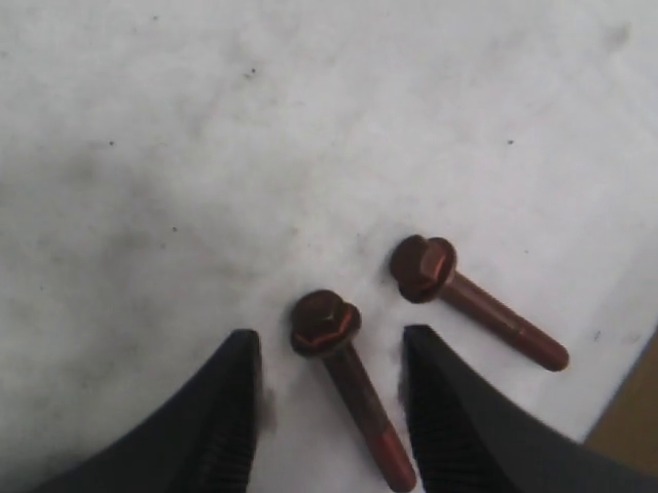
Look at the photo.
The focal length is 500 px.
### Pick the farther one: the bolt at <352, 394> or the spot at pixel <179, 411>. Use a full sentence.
Of the bolt at <352, 394> and the spot at pixel <179, 411>, the more distant from the viewpoint is the bolt at <352, 394>.

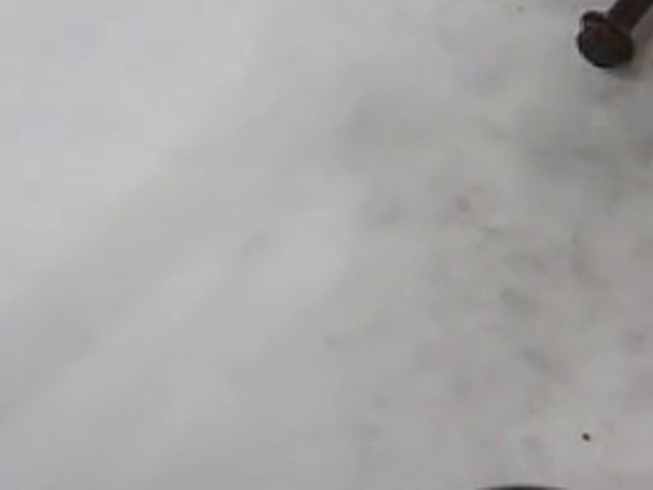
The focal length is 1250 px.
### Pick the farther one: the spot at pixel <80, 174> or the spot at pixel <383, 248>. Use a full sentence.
Of the spot at pixel <80, 174> and the spot at pixel <383, 248>, the more distant from the viewpoint is the spot at pixel <80, 174>.

